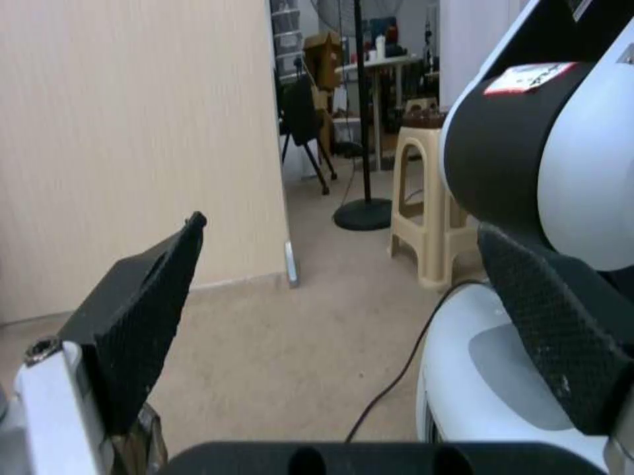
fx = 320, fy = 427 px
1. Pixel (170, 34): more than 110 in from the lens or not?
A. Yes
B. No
B
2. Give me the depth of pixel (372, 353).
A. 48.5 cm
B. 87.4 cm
B
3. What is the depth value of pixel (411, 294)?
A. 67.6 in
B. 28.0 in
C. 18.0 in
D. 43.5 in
D
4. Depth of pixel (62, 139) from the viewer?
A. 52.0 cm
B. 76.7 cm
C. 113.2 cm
C
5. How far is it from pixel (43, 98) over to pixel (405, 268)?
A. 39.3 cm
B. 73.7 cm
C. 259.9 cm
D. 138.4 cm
D
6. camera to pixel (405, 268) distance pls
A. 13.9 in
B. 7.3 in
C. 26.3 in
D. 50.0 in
D
